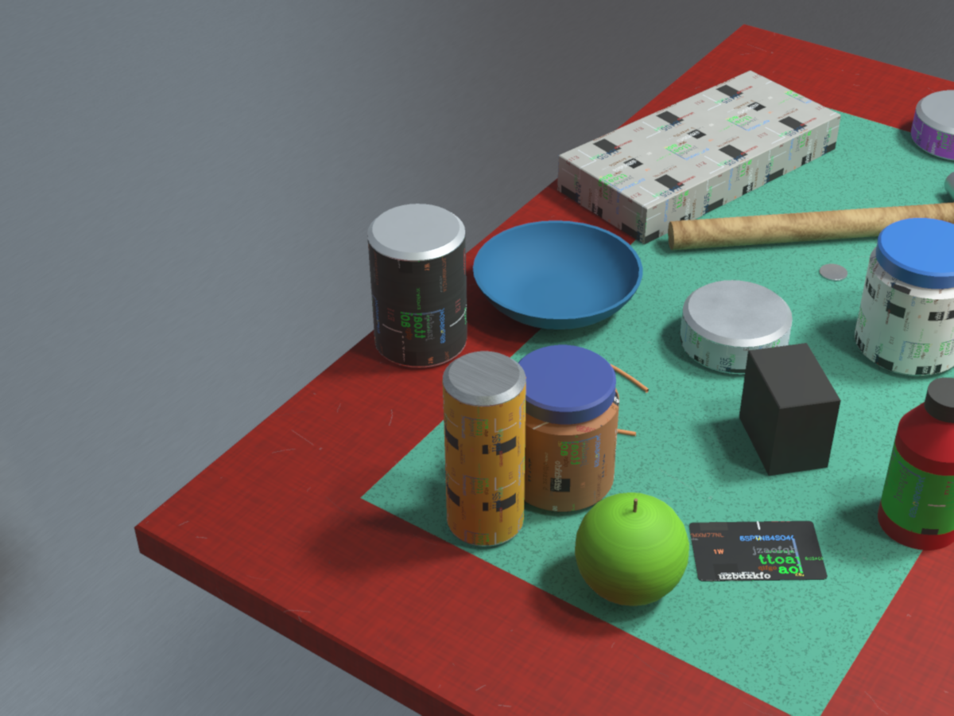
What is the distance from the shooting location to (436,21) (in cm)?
317.3

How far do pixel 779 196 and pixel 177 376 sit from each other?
1185mm

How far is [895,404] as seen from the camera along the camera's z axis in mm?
1092

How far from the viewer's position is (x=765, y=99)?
138.1 centimetres

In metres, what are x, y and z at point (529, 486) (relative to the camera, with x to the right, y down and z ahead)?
(0.036, 0.089, 0.995)

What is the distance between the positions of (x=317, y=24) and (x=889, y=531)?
2429mm

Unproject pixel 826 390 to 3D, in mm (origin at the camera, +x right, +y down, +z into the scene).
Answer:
(244, 22, 1005)

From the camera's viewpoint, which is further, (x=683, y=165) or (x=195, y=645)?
(x=195, y=645)

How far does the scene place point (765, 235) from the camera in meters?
1.24

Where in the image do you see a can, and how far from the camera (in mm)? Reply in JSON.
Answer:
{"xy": [484, 447], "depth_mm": 919}

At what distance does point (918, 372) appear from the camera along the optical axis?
1109 mm

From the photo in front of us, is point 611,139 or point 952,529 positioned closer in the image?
point 952,529

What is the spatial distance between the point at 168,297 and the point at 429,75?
0.87 metres

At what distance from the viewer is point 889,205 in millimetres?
1306

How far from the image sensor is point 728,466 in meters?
1.04

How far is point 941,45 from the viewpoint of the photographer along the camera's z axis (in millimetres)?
3062

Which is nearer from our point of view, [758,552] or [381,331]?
[758,552]

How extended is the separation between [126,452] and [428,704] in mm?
1296
